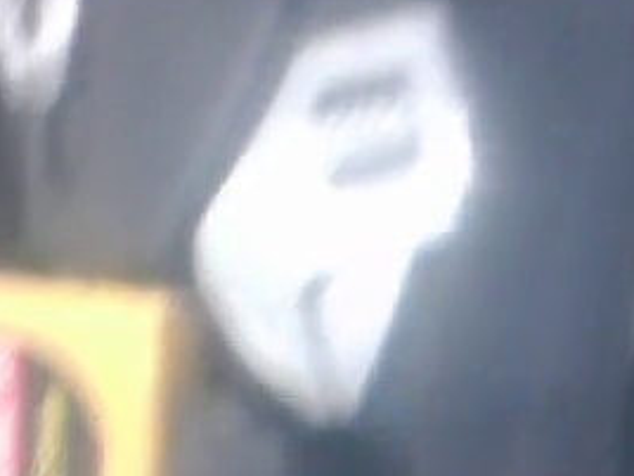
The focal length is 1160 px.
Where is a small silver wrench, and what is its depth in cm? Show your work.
Pixel: (344, 223)
Edge pixels: (266, 110), (471, 190)
Span in pixels = sqrt((471 - 266)**2 + (190 - 110)**2) = 220 px
True span ~ 3.3 cm
Distance = focal length * true span / span in pixels = 1160 * 3.3 / 220 = 17.4 cm
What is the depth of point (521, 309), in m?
0.164
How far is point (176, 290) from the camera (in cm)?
18.6
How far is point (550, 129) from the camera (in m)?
0.158
